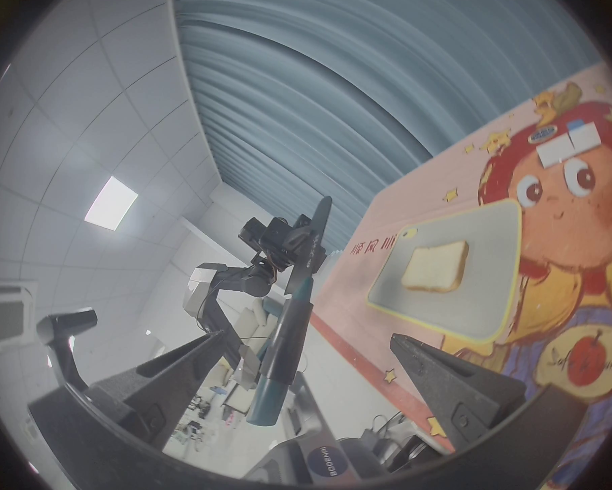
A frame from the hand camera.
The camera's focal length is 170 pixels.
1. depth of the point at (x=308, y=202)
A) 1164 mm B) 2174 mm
B
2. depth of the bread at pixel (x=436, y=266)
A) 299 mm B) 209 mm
B
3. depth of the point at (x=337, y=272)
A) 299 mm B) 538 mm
B
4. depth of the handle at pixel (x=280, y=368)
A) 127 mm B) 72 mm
B
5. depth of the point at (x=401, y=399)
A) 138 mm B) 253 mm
A
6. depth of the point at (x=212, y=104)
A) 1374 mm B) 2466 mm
A
